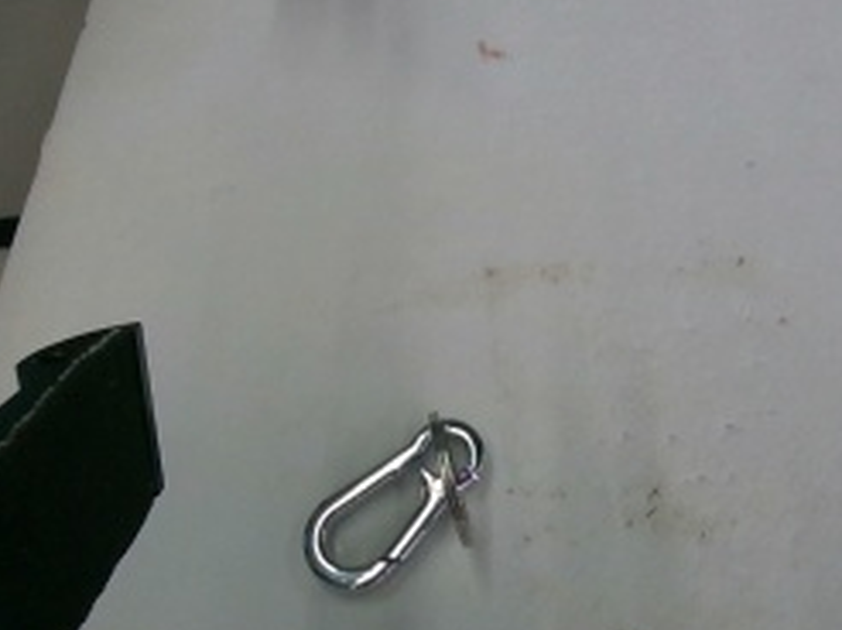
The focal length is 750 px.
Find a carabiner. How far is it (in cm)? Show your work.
Pixel: (446, 481)
Endpoints: (323, 578), (480, 455)
Size in pixels = sqrt((480 - 323)**2 + (578 - 455)**2) = 199 px
True size ~ 4.5 cm
Distance = focal length * true size / size in pixels = 750 * 4.5 / 199 = 17.0 cm
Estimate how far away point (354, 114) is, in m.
0.241
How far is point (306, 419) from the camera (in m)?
0.188
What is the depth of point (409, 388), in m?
0.191
